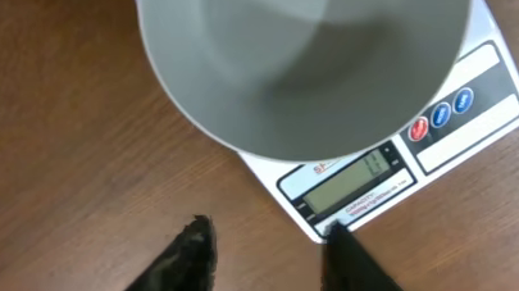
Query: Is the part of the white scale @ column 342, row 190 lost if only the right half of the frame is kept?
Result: No.
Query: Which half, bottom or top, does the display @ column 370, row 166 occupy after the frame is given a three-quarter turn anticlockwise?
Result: Bottom.
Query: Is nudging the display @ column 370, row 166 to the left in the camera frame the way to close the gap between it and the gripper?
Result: Yes.
